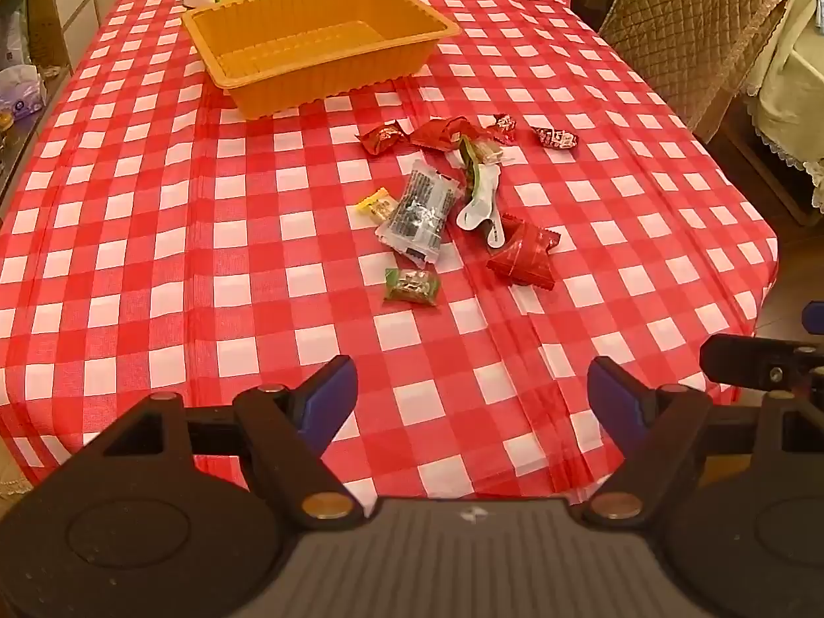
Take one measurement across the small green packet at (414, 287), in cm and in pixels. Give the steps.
True span ≈ 3.9 cm
Edge pixels: (386, 287), (439, 287)
Span in the image = 439 - 386 = 53 px
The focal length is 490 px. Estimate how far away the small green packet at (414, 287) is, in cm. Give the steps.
Distance = focal length × true span / span in the image = 490 × 3.9 / 53 = 36.1 cm
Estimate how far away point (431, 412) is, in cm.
30.5
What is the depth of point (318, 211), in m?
0.397
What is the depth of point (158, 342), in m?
0.290
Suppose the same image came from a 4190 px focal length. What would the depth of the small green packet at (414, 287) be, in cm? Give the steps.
Distance = focal length × true span / span in the image = 4190 × 3.9 / 53 = 308.3 cm
